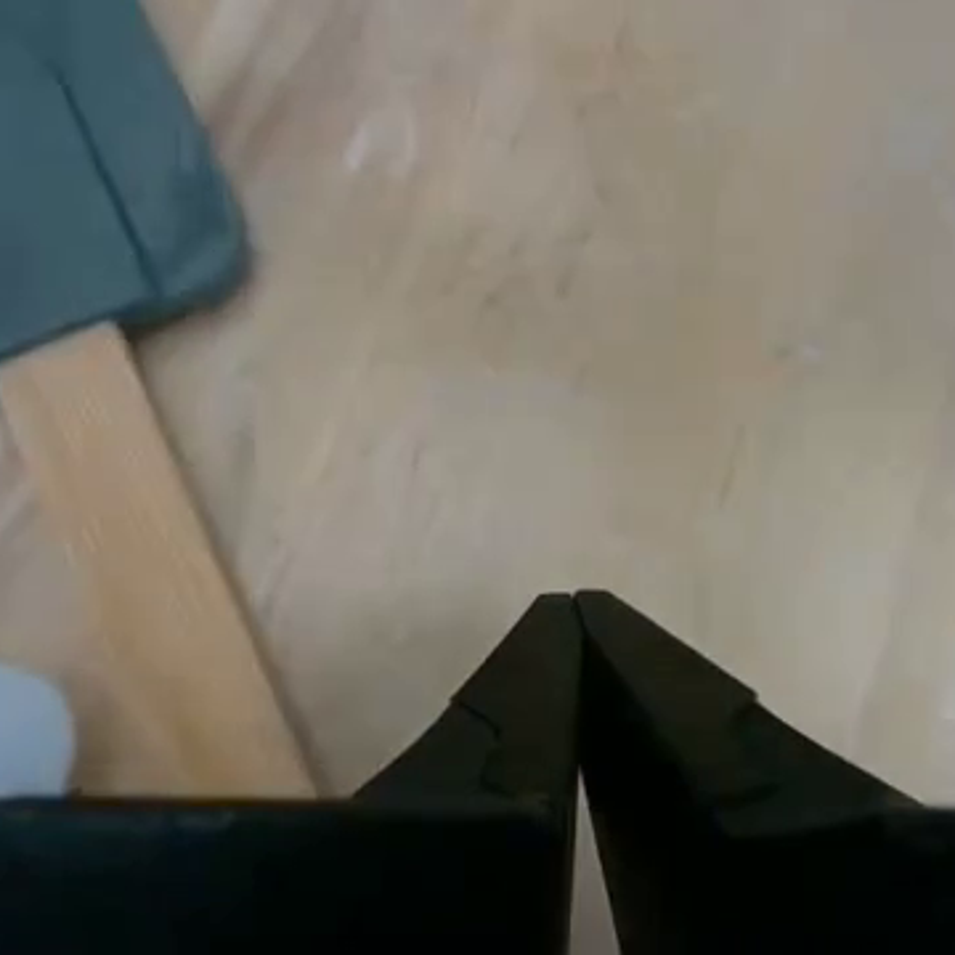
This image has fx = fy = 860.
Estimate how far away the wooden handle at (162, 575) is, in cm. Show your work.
Physical span ≈ 1.7 cm
Opposite edges: (97, 604), (216, 553)
Span in pixels = √((216 - 97)² + (604 - 553)²) = 129 px
Depth = focal length · physical span / span in pixels = 860 · 1.7 / 129 = 11.3 cm
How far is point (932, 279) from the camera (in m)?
0.144
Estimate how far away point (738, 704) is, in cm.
7.4
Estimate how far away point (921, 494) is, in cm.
13.5
